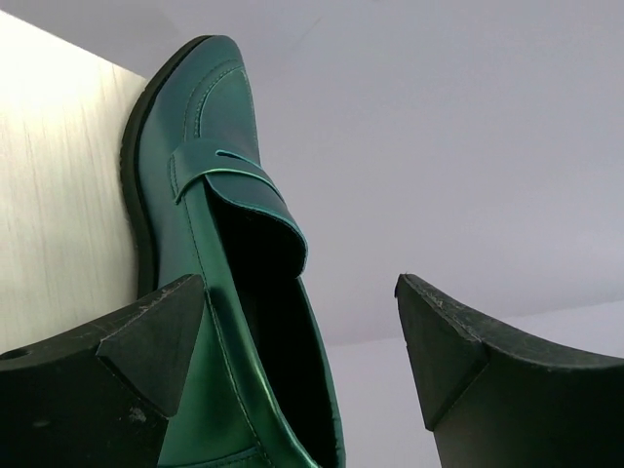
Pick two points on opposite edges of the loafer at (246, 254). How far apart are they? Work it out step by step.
Real size ~ 9.0 cm
Endpoints: (139, 269), (306, 246)
Size in the image = sqrt((306 - 139)**2 + (269 - 246)**2) = 169 px
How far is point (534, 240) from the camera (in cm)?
55.5
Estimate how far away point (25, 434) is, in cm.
6.2
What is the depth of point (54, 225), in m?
0.176
